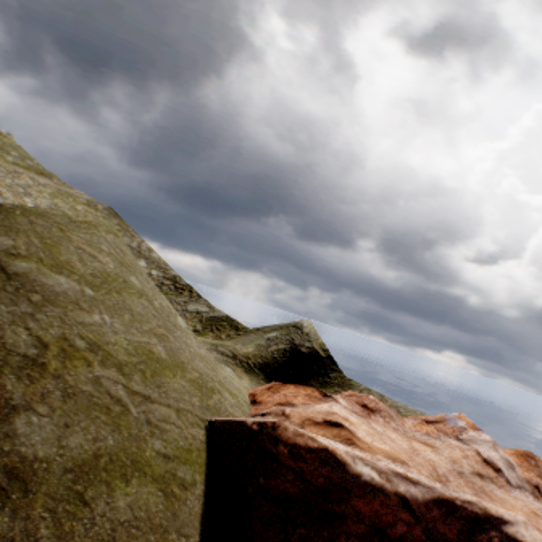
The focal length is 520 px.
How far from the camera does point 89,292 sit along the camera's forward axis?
17.1 m

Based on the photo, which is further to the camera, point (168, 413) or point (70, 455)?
point (168, 413)

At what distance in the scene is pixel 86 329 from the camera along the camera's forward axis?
1568cm

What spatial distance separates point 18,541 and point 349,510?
325 inches

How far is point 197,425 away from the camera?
52.5 ft

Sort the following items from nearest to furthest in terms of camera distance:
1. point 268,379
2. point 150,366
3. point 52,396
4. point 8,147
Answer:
1. point 52,396
2. point 150,366
3. point 268,379
4. point 8,147

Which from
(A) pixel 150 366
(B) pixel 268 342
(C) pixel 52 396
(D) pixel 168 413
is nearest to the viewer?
(C) pixel 52 396

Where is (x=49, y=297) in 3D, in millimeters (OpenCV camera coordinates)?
(-6399, 945, 15699)

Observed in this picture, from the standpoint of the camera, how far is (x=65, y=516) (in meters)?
11.1

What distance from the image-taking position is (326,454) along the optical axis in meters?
14.6

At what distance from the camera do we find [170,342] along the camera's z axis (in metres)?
18.3

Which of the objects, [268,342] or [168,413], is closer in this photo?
[168,413]

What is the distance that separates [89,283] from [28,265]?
6.28ft

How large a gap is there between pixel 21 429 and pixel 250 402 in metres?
10.3

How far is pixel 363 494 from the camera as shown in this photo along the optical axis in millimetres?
13683

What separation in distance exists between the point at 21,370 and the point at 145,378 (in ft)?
11.8

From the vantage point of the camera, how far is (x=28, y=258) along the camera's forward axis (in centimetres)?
1667

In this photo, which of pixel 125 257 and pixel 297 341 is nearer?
pixel 125 257

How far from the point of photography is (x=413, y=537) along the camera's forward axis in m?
12.7

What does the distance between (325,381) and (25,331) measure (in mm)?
23944

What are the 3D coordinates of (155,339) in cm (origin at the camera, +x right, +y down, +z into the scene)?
(-386, 247, 1770)

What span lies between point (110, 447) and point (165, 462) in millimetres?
1646

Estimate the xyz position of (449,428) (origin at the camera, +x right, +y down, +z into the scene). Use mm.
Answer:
(9011, 7982, 24410)
